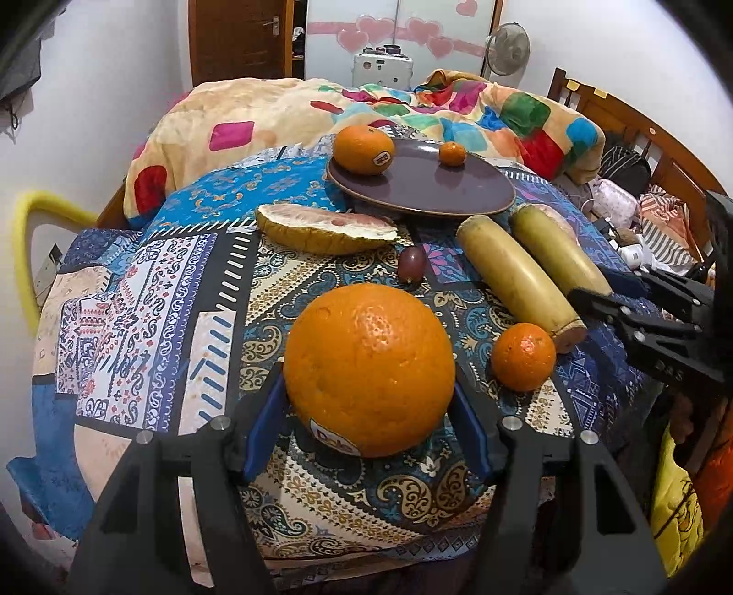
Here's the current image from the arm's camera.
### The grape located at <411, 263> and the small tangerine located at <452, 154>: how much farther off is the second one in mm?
112

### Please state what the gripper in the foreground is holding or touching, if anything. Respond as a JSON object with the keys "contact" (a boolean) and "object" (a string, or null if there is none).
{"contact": true, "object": "large orange fruit with a sticker"}

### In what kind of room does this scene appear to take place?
A bedroom

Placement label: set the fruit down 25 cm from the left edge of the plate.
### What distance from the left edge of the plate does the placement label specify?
25 cm

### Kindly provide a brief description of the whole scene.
A gripper with dark jaws holds an orange fruit above a patchwork-patterned fabric, on which several other pieces of produce and a dark round plate are arranged. Behind them lies a colourful bedspread, with a standing fan and a door further back. A second dark gripper is visible at the right, near two long yellowish-green items.

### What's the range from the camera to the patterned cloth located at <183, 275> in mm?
175

